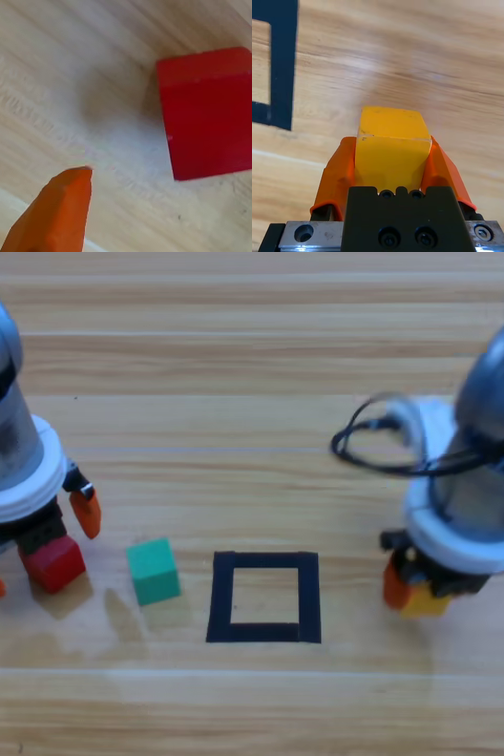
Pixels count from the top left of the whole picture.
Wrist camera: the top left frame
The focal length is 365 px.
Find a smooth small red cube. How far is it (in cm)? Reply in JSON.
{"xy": [217, 112], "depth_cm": 12.9}
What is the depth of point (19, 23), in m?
0.150
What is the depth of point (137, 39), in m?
0.156
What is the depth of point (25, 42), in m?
0.154
